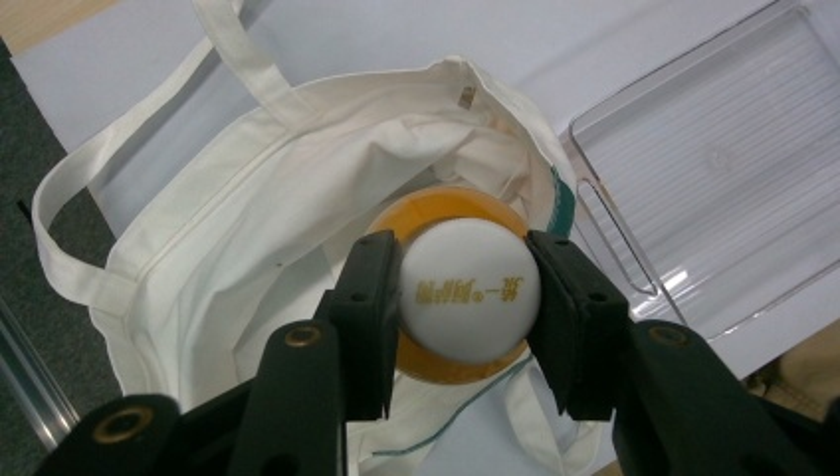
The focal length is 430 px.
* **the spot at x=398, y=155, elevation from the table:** 0.080 metres
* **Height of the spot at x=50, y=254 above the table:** 0.067 metres
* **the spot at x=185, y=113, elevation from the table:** 0.000 metres
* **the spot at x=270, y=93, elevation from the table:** 0.067 metres
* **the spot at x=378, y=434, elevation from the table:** 0.079 metres
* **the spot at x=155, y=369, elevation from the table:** 0.044 metres
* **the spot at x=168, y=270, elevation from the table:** 0.025 metres
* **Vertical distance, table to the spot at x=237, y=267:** 0.090 metres
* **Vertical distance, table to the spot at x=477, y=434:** 0.000 metres
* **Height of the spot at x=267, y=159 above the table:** 0.040 metres
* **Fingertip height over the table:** 0.214 metres
